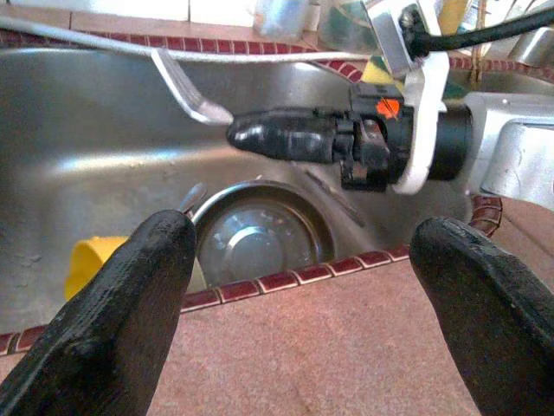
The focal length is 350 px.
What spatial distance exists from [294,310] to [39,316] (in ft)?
0.798

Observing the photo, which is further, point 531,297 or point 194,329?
point 194,329

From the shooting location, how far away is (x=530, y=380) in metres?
0.060

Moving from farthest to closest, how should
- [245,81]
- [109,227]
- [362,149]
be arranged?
[245,81], [109,227], [362,149]

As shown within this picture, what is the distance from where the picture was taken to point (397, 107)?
0.192m

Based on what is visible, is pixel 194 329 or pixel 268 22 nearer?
pixel 194 329

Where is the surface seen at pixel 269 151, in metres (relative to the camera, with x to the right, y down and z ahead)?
(-0.006, -0.033, 0.213)

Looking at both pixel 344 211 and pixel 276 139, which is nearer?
pixel 276 139

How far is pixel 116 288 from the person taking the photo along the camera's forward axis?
0.213 feet

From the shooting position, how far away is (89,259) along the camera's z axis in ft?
0.800

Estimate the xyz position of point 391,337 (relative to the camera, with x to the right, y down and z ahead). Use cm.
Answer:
(5.0, 5.9, 15.6)

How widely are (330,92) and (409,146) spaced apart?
27.2 centimetres

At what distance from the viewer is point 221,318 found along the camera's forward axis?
0.483 feet

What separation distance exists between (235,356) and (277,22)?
0.409 metres

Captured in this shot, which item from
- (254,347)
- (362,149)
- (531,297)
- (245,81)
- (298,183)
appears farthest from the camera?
(298,183)

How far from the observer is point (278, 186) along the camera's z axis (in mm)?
315

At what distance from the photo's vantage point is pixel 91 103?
14.77 inches

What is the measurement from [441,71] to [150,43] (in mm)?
311

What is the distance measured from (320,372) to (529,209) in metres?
0.210

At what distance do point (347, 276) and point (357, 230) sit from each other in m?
0.243

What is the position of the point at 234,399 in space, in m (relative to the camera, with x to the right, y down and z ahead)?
(-0.017, 0.070, 0.124)

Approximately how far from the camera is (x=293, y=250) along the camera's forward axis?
0.336 m

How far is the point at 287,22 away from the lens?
432mm
